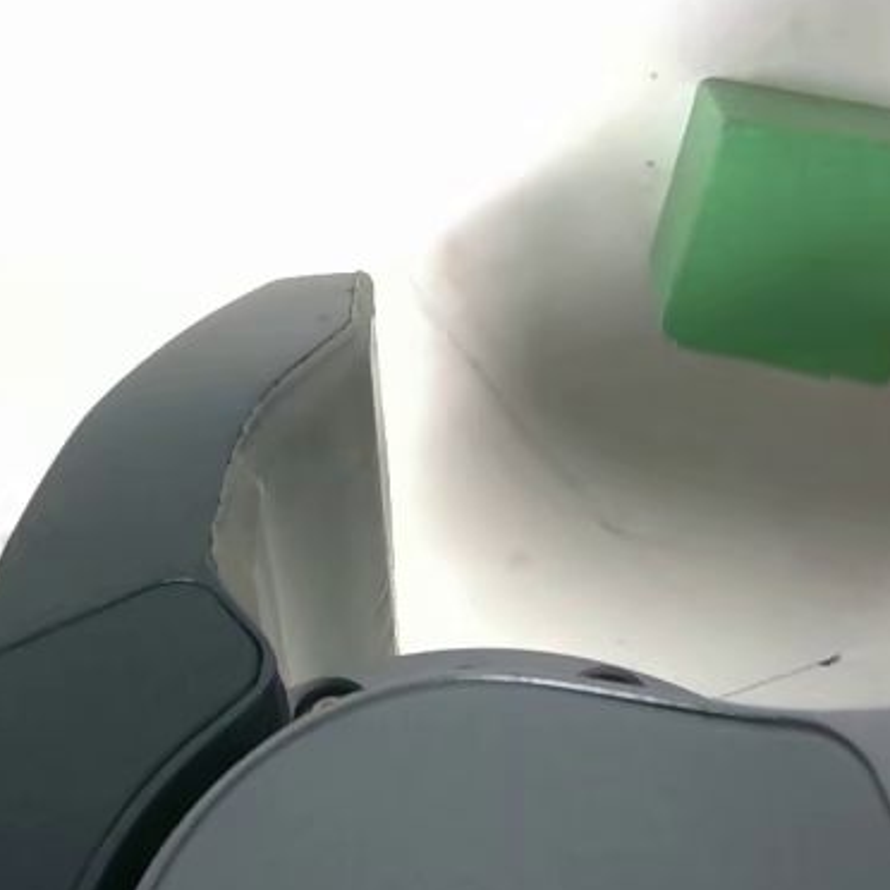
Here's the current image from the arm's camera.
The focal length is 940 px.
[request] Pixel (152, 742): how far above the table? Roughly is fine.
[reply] 6 inches.
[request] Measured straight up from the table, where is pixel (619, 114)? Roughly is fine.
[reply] 0 inches.
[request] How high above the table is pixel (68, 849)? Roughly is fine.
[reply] 6 inches.
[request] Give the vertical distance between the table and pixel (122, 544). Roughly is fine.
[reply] 5 inches.
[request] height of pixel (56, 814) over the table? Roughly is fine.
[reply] 6 inches.
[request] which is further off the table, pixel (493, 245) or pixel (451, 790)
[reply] Pixel (451, 790).
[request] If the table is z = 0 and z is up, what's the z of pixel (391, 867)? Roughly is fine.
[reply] 6 inches.
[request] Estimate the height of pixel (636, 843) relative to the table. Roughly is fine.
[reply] 6 inches.
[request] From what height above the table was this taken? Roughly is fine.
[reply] 8 inches.
